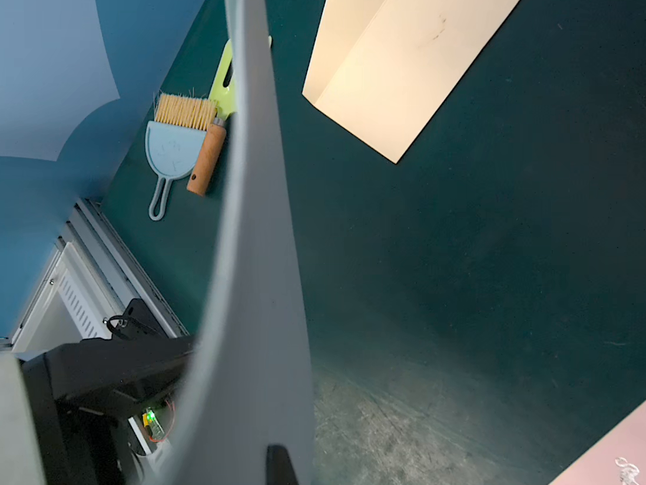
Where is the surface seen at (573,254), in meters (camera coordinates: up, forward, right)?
(-0.008, 0.319, 0.173)

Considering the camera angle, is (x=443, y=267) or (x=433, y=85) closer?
(x=443, y=267)

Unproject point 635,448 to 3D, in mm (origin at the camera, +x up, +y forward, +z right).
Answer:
(-122, 291, 192)

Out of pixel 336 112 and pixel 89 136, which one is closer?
pixel 336 112

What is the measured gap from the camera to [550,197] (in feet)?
1.08

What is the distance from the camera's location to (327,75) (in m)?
0.42

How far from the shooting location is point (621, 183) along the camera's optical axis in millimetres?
315

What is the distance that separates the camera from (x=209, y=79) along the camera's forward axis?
498mm

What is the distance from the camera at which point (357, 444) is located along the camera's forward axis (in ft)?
1.17

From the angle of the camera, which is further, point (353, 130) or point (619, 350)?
point (353, 130)

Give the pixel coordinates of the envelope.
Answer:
(253,222)

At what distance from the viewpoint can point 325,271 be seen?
394mm

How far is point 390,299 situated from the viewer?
1.197 feet

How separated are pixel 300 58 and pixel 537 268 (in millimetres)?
301

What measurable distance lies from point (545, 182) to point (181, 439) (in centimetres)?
33.8

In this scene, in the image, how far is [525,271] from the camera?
329mm

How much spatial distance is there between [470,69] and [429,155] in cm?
7.3

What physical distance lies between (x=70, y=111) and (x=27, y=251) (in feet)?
0.77
